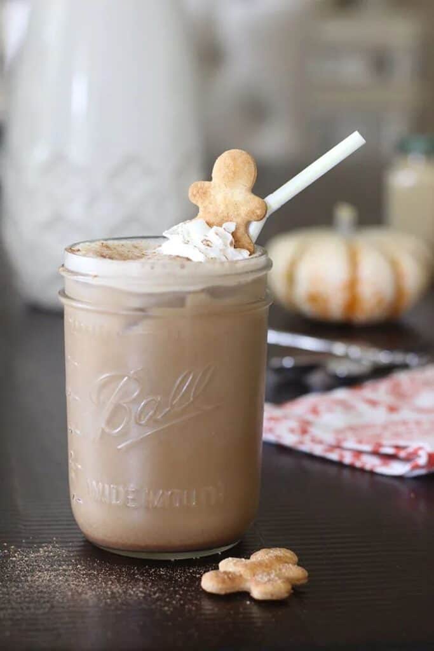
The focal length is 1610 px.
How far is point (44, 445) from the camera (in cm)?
82.3
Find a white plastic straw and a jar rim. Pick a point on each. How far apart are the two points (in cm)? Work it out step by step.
White plastic straw: pixel (307, 178), depth ≈ 68.1 cm
Jar rim: pixel (161, 269), depth ≈ 64.9 cm
Difference in the image plane ≈ 7.3 cm
Depth difference = 68.1 - 64.9 = 3.2 cm
Total distance = √(difference in the image plane² + depth difference²) = √(7.3² + 3.2²) = 8.0 cm
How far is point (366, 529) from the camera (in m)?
0.722
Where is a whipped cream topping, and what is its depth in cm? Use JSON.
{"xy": [201, 241], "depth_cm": 67.0}
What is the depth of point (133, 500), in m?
0.675
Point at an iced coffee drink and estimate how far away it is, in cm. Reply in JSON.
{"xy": [171, 377], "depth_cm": 66.3}
